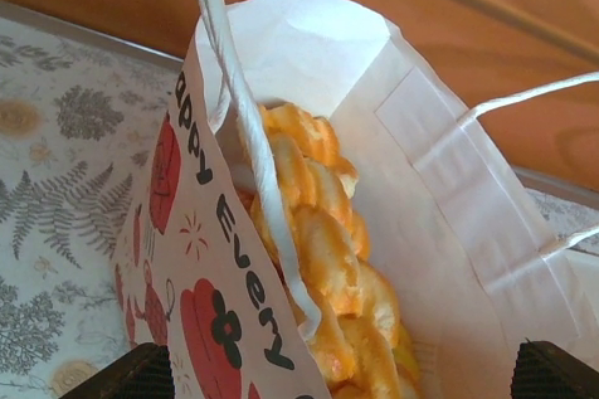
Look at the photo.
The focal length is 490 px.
Would rotating the camera to the left push the bag seen at <476, 266> further from the centre of view? Format: JSON

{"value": "yes"}

A crop window starts centred on the image; to bring it closer to the bag seen at <476, 266>, should it slide left or right? Format: JSON

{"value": "right"}

